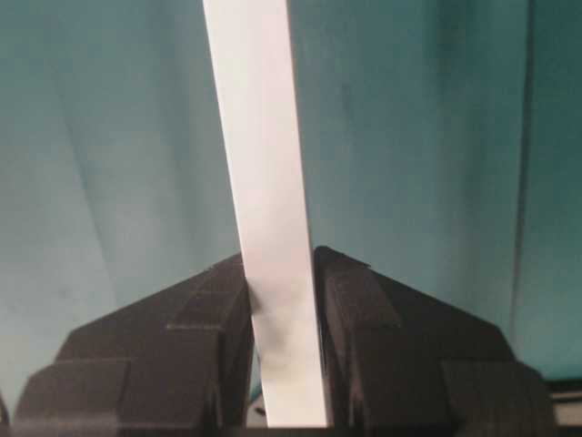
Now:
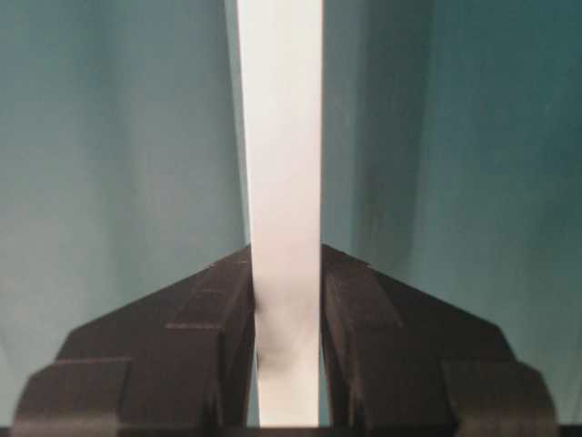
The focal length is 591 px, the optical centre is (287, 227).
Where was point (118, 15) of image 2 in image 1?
out of view
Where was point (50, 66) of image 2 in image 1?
[130, 33]
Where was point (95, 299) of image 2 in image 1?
[161, 199]
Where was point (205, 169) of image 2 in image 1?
hidden
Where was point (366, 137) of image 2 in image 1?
[338, 66]
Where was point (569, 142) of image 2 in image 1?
[475, 58]
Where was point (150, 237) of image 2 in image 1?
[197, 149]
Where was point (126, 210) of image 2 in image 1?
[181, 131]
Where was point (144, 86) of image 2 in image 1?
[190, 42]
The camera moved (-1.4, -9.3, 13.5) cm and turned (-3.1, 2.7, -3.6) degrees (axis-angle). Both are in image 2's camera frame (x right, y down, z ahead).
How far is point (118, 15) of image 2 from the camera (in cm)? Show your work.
In image 1: out of view, so can't triangulate
Depth ≈ 25.8 cm
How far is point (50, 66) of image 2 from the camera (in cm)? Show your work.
In image 1: (130, 33)
Lens distortion: small
Corrected for the turn = (130, 33) rotated by (3.1, -2.7, 3.6) degrees = (110, -17)
Disparity in y = -17 − 66 = -83 px
Pixels from centre = -17 − 227 = -244 px
Depth = (focal length × move down − pixels from centre × move ahead) ÷ disparity = (591 × (-9.3) − (-244) × 13.5) ÷ (-83) = (-5496.3 − (-3294)) ÷ (-83) = -2202.3 ÷ (-83) = 26.5 cm
